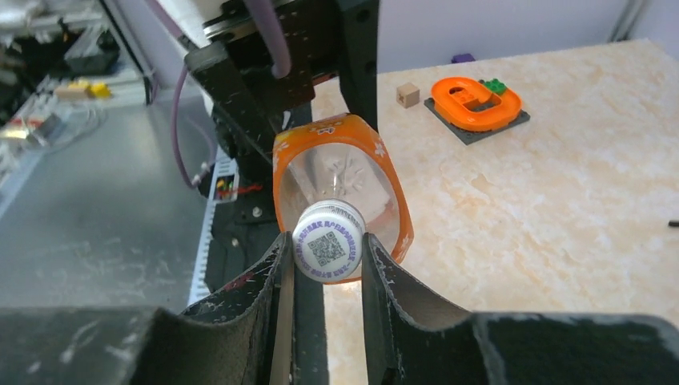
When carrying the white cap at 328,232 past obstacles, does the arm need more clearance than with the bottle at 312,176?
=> No.
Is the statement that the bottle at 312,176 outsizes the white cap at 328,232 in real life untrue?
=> No.
